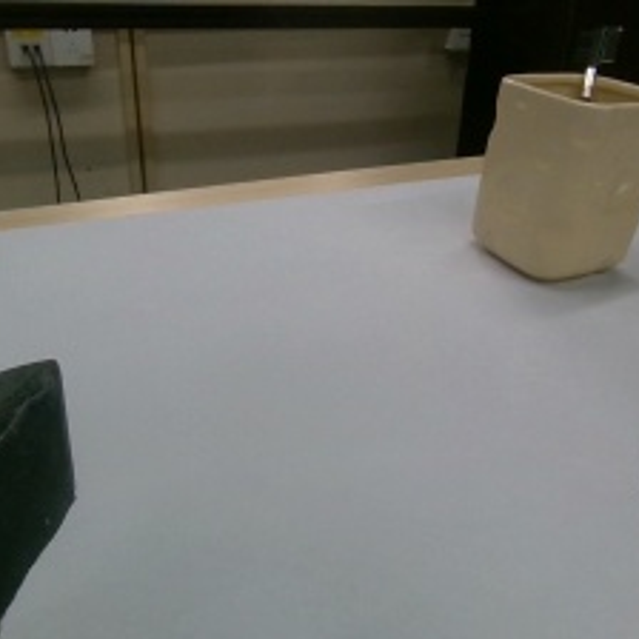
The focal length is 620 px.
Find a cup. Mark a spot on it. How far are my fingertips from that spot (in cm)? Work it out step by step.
Where the fingertips would meet: at (350, 384), depth ~ 11.4 cm
Cup: at (574, 149), depth ~ 33.7 cm
Forward = object depth - fingertip depth = 33.7 - 11.4 = 22.3 cm
Right of the fingertips ~ 14.2 cm
Down from the fingertips ~ -11.3 cm
Straight-line distance = sqrt(forward**2 + right**2 + down**2) = sqrt(22.3**2 + 14.2**2 + (-11.3)**2) = 28.8 cm
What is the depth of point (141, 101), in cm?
144.7
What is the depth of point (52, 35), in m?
1.271
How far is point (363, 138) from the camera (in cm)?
180.3
